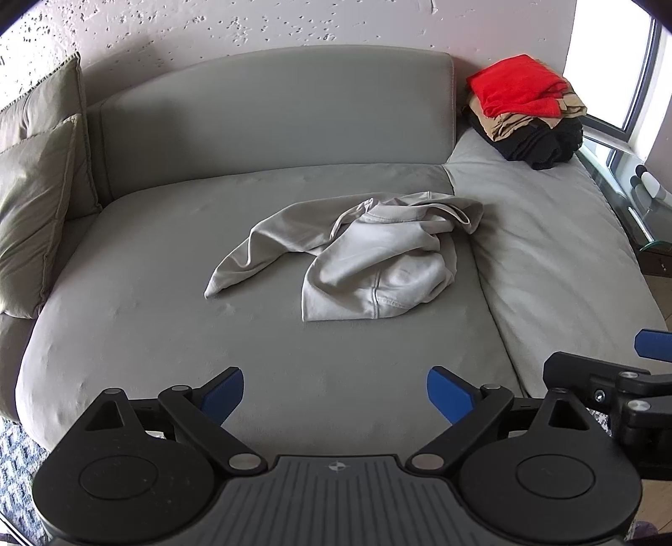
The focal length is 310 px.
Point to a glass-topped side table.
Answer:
(630, 197)

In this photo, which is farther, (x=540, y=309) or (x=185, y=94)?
(x=185, y=94)

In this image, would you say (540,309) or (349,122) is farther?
(349,122)

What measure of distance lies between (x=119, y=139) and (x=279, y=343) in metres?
0.690

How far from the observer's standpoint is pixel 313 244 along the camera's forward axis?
0.446 m

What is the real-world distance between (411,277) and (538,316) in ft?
0.581

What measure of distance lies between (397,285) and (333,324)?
0.295 ft

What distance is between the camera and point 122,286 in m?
0.422

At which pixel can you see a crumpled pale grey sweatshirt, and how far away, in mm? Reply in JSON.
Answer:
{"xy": [365, 261], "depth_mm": 368}

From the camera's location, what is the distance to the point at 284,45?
541mm

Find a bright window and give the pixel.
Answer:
[618,75]

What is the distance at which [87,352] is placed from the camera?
339 mm

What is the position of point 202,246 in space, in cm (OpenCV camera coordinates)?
(-22.0, -7.8, 46.6)

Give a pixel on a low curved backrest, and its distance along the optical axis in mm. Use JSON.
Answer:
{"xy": [273, 109], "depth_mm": 548}

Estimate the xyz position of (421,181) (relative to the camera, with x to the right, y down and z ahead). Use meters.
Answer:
(0.156, -0.212, 0.541)

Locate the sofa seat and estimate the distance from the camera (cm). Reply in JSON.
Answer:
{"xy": [167, 318], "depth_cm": 37.4}

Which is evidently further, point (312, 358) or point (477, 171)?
point (477, 171)

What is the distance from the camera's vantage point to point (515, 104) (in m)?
0.425

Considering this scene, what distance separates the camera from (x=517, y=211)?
1.383 ft

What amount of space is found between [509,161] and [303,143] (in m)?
0.410

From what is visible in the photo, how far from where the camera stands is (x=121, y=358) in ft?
1.088

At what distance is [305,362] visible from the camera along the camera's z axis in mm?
334
